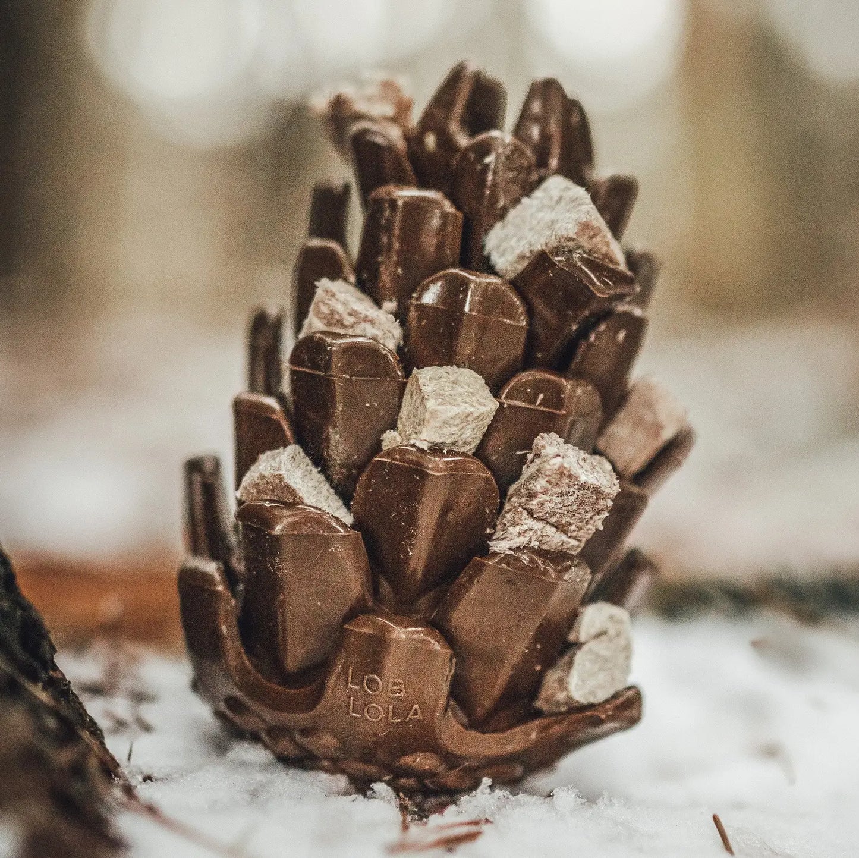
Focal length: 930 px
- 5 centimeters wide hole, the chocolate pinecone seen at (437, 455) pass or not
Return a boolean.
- false
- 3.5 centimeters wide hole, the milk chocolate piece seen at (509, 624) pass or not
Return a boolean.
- true
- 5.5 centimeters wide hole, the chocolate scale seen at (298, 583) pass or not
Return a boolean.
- true
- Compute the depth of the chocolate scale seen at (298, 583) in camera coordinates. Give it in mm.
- 166 millimeters
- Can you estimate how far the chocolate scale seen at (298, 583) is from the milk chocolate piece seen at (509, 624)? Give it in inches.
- 1.5 inches
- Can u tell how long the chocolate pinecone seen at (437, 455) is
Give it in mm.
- 130 millimeters
